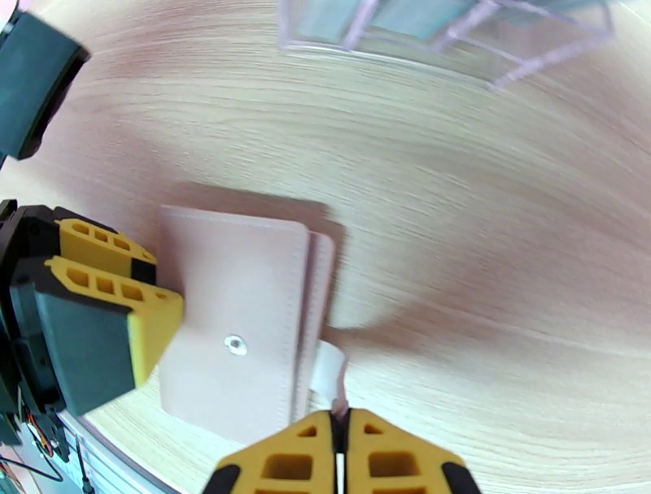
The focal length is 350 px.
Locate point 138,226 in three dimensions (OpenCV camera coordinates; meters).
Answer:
(-0.103, -0.015, 0.156)

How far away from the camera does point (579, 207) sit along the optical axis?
4.36 inches

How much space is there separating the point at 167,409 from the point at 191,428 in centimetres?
2.4

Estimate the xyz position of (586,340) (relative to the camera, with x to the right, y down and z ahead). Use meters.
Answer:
(0.110, 0.037, 0.115)

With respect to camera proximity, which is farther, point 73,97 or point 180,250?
point 73,97

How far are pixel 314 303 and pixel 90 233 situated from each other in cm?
10.8

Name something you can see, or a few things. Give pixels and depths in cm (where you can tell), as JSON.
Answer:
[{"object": "clear rack", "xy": [521, 58]}, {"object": "metal snap", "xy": [236, 346], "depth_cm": 13.4}]

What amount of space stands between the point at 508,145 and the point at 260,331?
0.12 meters

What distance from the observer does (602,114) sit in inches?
4.02

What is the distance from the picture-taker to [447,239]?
0.12 meters

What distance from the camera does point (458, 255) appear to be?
12.5 centimetres

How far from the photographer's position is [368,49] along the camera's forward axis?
12.3 centimetres

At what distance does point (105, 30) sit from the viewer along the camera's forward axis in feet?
0.51

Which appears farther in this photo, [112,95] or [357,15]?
[112,95]

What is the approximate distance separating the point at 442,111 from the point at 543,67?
0.06 m

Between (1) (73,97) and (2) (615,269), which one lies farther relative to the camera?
(1) (73,97)

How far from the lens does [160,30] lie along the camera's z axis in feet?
0.47

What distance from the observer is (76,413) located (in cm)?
9.0
